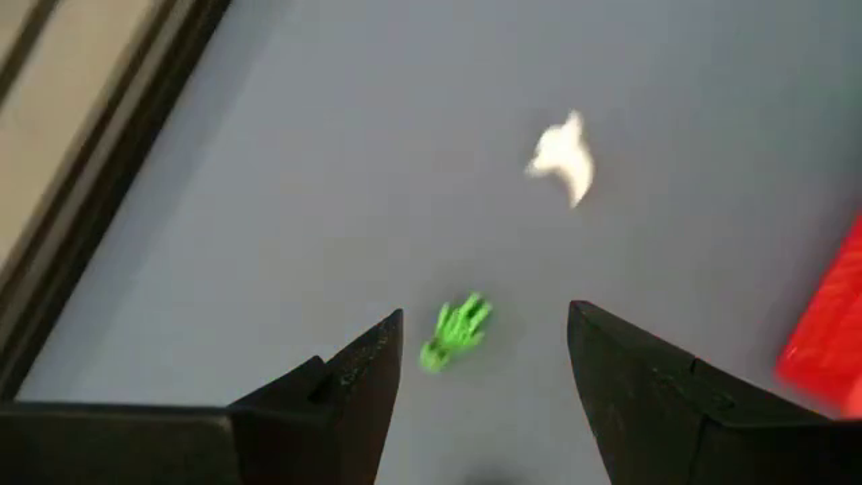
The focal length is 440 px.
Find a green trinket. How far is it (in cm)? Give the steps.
Position in the image: (455, 330)
Edge pixels: (438, 371), (477, 292)
Size in the image = sqrt((477 - 438)^2 + (371 - 292)^2) = 88 px
Real size: about 3.5 cm
Depth = focal length * real size / size in the image = 440 * 3.5 / 88 = 17.5 cm
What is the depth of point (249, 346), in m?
0.195
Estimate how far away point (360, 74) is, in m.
0.203
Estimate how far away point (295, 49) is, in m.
0.207
